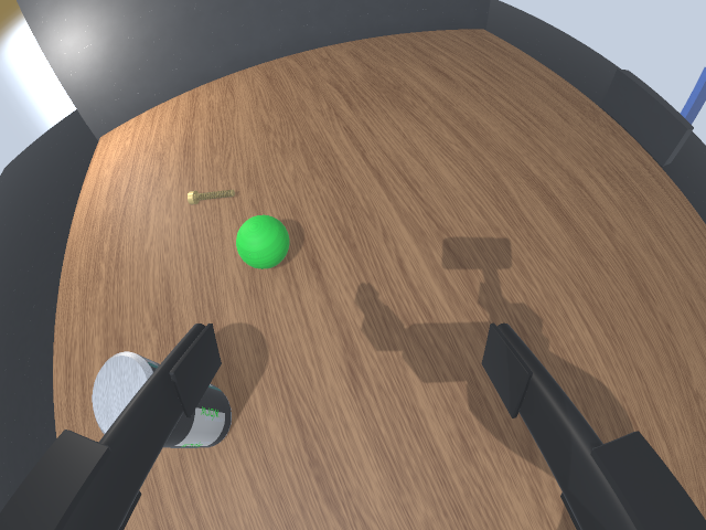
**Question:** Based on this photo, what's the distance between the bolt at <196, 197> and the ball at <263, 242> in m?
**Answer:** approx. 0.173m

**Question:** Depth reading at the can at <129, 380> in m?
**Answer:** approx. 0.160m

**Question:** what is distance of the surface at <505, 219> to the camera
Use m.
**Answer:** approx. 0.347m

